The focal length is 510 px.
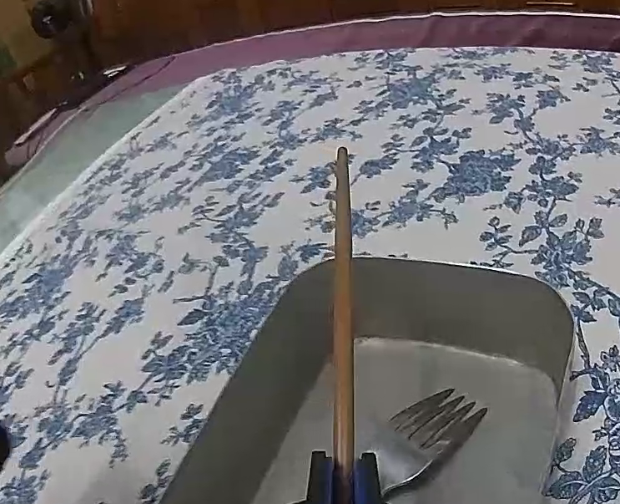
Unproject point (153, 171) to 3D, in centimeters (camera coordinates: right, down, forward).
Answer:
(-16.5, -8.9, 52.6)

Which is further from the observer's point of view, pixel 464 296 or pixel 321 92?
pixel 321 92

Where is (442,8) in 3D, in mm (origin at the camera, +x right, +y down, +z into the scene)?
(298, -589, 1100)

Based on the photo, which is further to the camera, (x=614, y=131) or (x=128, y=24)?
(x=128, y=24)

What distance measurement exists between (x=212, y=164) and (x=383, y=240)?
233 millimetres

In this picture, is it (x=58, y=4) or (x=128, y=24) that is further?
(x=128, y=24)

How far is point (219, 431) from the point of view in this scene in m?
0.188

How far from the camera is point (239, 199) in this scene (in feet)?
1.358

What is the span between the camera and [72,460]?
0.845ft

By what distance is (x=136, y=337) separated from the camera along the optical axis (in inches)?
12.67

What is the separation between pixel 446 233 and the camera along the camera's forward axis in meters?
0.305

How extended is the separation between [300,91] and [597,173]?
34.9cm

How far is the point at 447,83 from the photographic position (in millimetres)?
475

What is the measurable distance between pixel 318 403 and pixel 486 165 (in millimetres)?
215

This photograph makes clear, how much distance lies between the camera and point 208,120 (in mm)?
589

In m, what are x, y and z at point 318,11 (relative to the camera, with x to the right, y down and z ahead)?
(0.013, -0.648, 1.273)

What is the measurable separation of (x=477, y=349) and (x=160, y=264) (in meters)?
0.244

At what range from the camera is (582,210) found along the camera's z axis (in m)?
0.285

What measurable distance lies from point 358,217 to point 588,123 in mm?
206

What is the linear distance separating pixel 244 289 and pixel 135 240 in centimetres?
14.2

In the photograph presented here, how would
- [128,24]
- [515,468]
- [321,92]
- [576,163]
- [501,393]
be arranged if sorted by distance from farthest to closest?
[128,24]
[321,92]
[576,163]
[501,393]
[515,468]

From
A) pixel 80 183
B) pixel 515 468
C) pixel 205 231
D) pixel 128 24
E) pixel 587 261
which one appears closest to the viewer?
pixel 515 468

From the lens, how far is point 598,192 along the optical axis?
0.293 meters
